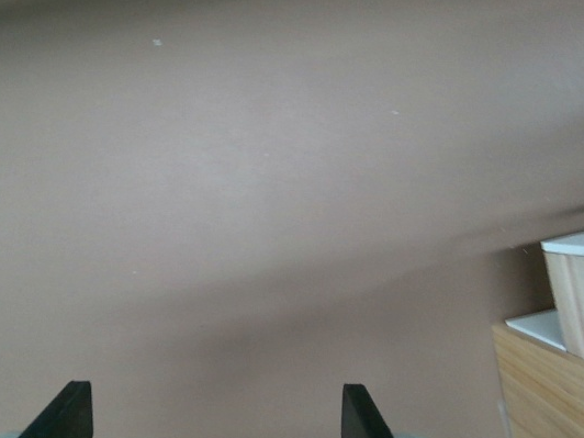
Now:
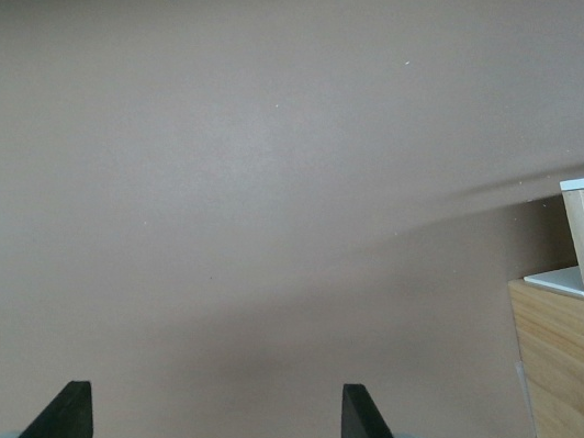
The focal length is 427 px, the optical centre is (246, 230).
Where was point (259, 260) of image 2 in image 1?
[251, 307]
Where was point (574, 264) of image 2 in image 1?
[552, 309]
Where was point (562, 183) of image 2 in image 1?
[544, 244]
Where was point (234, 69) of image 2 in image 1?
[224, 117]
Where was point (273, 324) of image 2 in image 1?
[265, 369]
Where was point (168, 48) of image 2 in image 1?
[157, 95]
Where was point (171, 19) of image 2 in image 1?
[160, 65]
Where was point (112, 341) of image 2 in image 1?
[103, 389]
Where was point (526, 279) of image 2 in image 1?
[508, 323]
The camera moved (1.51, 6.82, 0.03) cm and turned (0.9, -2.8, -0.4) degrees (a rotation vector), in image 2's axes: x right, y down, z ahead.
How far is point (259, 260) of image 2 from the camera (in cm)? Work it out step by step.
In image 1: (251, 307)
Lens distortion: small
With the camera's turn undone = (251, 307) rotated by (-0.9, 2.8, 0.4) degrees = (271, 314)
Parallax in y = 314 − 260 = 54 px
Pixels from centre = 314 − 230 = 84 px
Depth = (focal length × move down − pixels from centre × move ahead) / parallax = (427 × 6.82 − 84 × 0.03) / 54 = (2912.14 − 2.52) / 54 = 2909.62 / 54 = 53.9 cm
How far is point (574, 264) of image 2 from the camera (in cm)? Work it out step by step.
In image 1: (552, 309)
Lens distortion: small
With the camera's turn undone = (552, 309) rotated by (-0.9, 2.8, 0.4) degrees = (585, 321)
Parallax in y = 321 − 264 = 57 px
Pixels from centre = 321 − 230 = 91 px
Depth = (focal length × move down − pixels from centre × move ahead) / parallax = (427 × 6.82 − 91 × 0.03) / 57 = (2912.14 − 2.73) / 57 = 2909.41 / 57 = 51.0 cm
